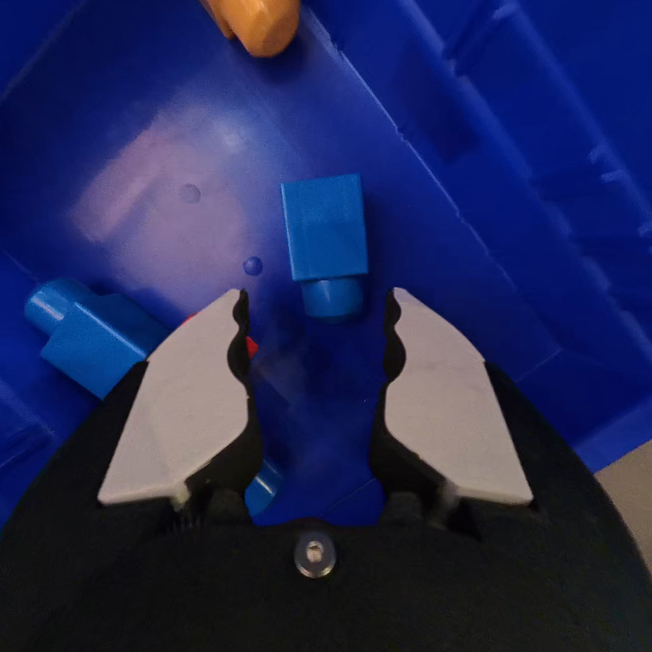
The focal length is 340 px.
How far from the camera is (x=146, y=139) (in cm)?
15.2

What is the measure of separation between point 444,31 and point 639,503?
9.83 inches

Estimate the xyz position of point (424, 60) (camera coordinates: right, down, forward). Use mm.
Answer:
(31, -86, 107)

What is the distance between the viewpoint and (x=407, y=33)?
0.105 m

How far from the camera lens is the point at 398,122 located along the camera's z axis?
0.146 m

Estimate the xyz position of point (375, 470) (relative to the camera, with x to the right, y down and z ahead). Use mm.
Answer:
(11, 33, 78)

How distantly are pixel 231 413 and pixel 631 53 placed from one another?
10.8 centimetres

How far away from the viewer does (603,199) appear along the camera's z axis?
0.092m

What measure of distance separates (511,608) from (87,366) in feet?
0.529

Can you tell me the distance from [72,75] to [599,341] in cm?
25.4

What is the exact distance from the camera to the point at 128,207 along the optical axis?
6.25 inches

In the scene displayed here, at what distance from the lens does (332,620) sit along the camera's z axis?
44mm

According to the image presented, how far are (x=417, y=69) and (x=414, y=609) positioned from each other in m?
0.143

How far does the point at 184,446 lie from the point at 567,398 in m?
0.156

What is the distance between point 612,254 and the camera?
0.103 meters

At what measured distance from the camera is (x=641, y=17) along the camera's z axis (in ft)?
0.198

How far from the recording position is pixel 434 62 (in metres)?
0.104

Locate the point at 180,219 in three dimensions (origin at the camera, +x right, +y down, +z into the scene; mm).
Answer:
(-71, -52, 160)
